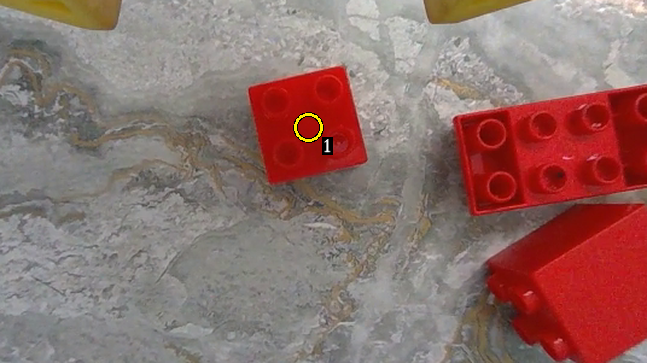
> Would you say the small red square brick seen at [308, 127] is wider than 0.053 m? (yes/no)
No.
